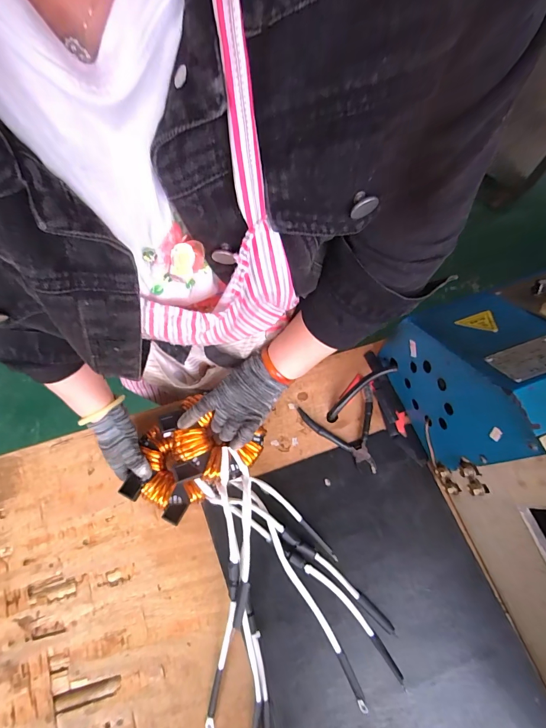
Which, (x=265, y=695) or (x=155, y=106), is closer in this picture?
(x=155, y=106)

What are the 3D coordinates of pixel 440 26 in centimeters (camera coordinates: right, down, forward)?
(6.8, -13.7, 15.7)

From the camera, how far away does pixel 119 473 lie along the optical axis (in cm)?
48.3

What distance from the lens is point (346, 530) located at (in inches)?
20.23

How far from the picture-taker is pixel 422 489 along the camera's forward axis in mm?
533

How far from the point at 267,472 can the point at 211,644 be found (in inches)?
10.17

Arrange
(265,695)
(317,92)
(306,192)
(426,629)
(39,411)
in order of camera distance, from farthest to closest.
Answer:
1. (39,411)
2. (426,629)
3. (265,695)
4. (306,192)
5. (317,92)

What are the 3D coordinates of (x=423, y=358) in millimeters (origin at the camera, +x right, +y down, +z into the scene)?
(208, -3, 486)

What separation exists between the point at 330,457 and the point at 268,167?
1.500 ft

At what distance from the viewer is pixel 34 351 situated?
1.225 feet

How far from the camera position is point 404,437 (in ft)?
1.87

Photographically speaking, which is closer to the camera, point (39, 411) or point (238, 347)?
point (238, 347)

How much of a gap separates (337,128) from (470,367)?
321 mm

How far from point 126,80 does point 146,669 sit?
2.101 feet

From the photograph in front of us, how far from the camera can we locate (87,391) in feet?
1.43

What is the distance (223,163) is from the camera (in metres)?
0.19

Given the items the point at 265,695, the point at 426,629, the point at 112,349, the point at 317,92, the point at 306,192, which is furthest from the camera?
the point at 426,629

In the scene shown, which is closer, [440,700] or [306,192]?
[306,192]

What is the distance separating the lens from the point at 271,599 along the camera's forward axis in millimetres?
470

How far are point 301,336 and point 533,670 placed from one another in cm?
56.3

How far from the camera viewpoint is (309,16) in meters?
0.16

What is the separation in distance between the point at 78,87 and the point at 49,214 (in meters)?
0.06

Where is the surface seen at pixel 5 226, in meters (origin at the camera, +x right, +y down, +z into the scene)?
(-0.130, -0.065, 0.163)
